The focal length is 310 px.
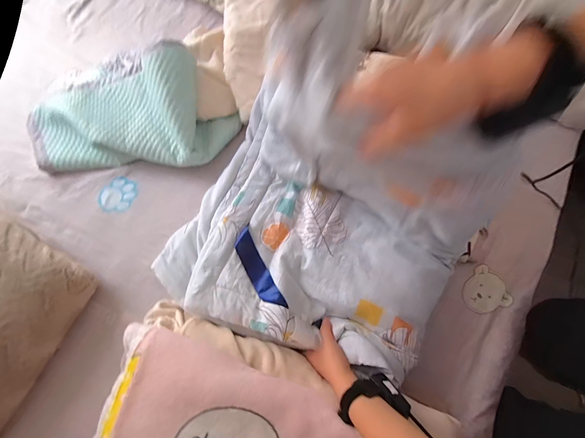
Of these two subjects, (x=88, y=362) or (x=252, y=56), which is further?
(x=252, y=56)

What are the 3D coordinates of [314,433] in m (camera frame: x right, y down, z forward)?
(0.031, 0.308, 0.443)

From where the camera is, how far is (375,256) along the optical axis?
2.015 ft

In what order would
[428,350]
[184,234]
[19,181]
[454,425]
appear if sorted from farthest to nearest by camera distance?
[19,181] > [184,234] > [428,350] > [454,425]

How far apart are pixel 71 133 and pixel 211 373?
28.16 inches

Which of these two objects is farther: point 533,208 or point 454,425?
point 533,208

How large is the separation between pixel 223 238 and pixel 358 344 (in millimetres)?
328

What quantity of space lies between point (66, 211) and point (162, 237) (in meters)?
0.252

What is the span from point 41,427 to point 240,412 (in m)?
0.455

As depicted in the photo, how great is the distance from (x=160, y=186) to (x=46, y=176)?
300 mm

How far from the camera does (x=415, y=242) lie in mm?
627

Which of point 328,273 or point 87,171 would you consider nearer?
point 328,273

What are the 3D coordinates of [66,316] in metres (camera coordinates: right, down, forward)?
(-0.453, 0.195, 0.621)

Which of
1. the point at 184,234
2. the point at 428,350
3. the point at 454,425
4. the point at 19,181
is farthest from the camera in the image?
the point at 19,181

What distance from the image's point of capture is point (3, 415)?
0.574 m

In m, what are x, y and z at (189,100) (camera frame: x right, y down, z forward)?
(-0.246, -0.284, 0.743)

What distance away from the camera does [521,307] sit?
0.664 metres

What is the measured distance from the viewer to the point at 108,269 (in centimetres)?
70.5

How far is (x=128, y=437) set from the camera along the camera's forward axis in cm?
45.2

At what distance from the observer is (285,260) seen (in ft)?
2.010

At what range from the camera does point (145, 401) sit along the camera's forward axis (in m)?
0.464

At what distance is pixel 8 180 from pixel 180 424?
78.9cm

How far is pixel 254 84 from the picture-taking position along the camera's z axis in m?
0.767
